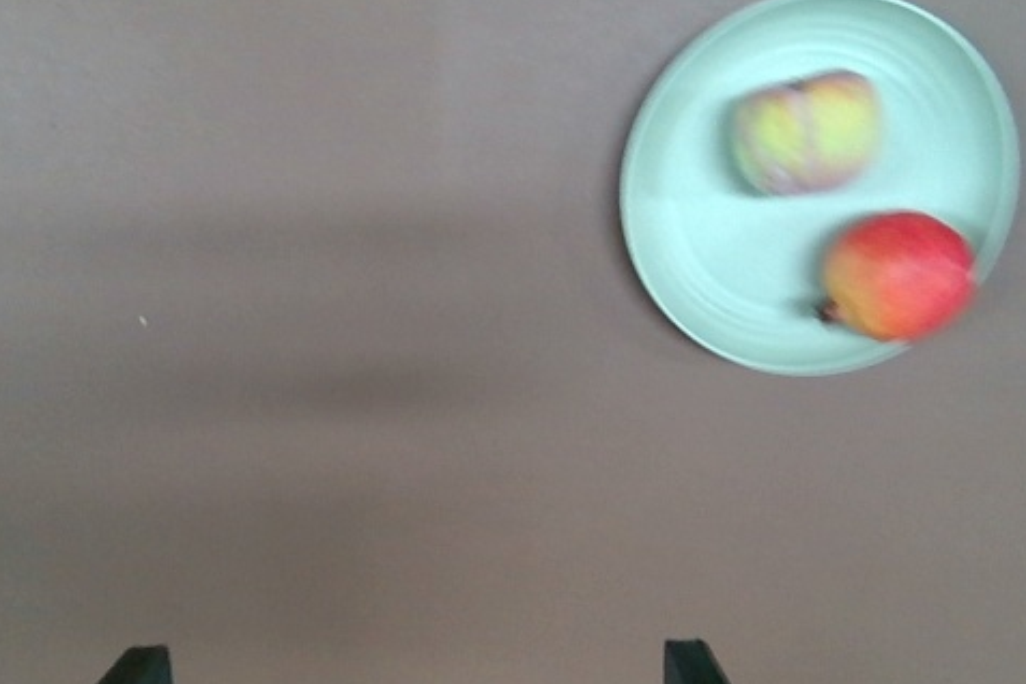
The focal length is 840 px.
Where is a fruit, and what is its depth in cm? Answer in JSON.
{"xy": [805, 134], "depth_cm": 43.9}
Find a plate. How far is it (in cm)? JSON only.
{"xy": [723, 252], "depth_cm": 52.4}
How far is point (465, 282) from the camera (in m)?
0.550
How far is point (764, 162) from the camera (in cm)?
45.6
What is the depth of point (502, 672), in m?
0.624
